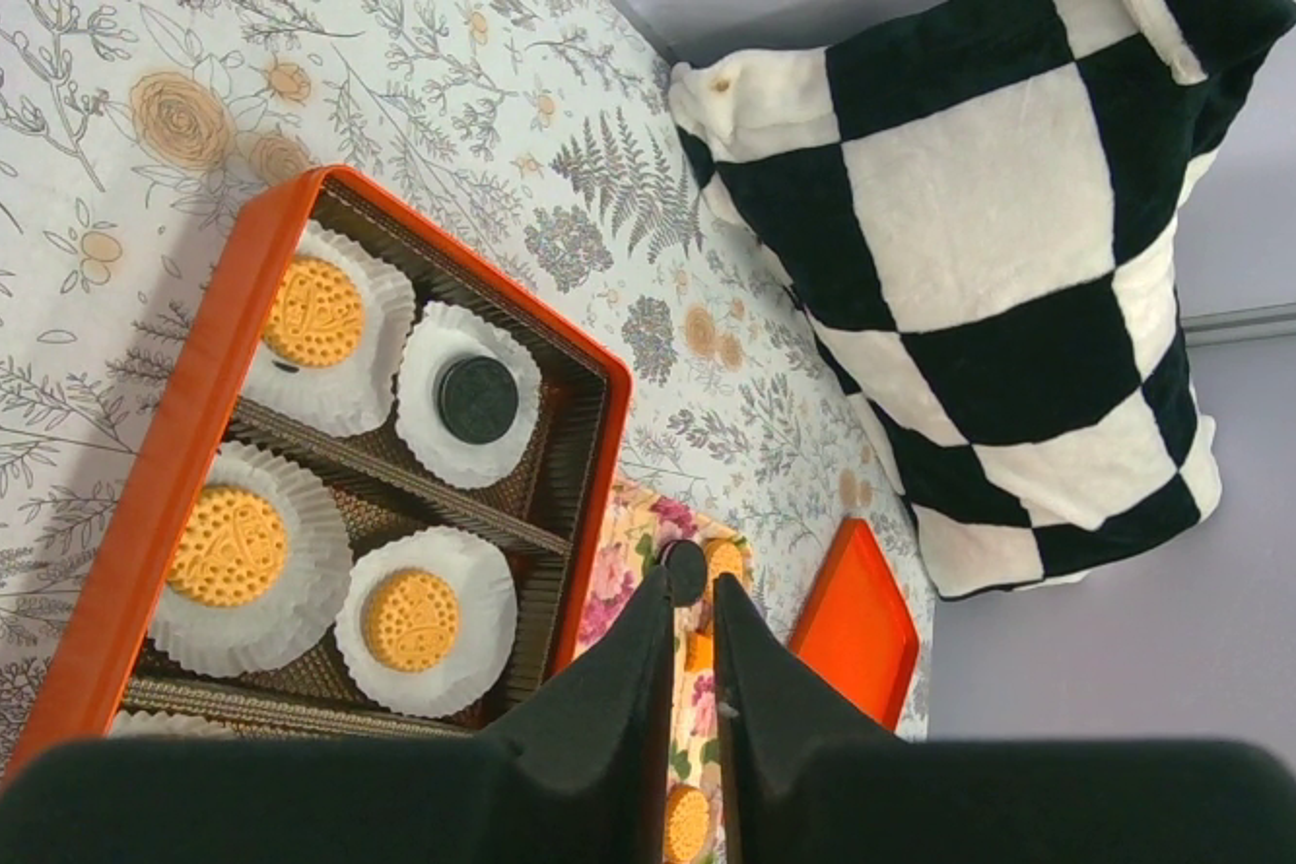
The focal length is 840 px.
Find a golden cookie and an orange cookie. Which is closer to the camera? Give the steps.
Golden cookie: pixel (232, 544), depth ≈ 33.2 cm
Orange cookie: pixel (414, 616), depth ≈ 39.9 cm
Compare the depths: 33.2 < 39.9
Closer: golden cookie
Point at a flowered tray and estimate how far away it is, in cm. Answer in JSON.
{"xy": [649, 519], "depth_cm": 56.2}
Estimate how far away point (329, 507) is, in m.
0.356
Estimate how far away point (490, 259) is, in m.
0.469
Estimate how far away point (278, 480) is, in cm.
34.5
